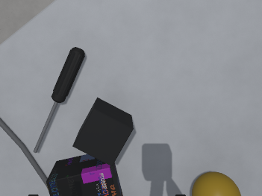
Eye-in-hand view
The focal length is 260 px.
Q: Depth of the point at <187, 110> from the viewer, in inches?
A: About 13.2 in.
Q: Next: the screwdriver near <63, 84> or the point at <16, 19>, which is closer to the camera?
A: The screwdriver near <63, 84>, it seems.
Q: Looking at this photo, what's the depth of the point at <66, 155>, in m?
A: The depth is 0.343 m.
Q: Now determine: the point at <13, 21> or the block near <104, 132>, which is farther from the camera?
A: I think the point at <13, 21>.
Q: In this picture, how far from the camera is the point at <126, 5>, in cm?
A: Looks like 29.9 cm.
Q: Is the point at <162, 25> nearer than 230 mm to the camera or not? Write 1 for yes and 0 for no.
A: 0
